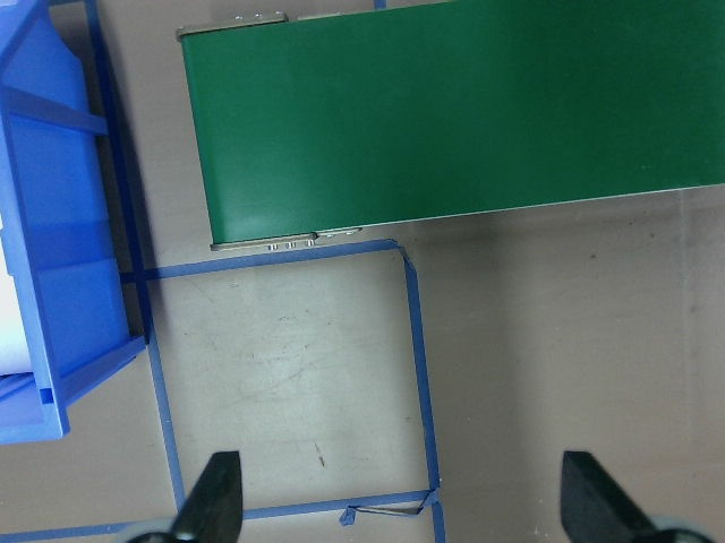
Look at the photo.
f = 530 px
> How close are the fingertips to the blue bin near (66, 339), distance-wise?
about 12.1 in
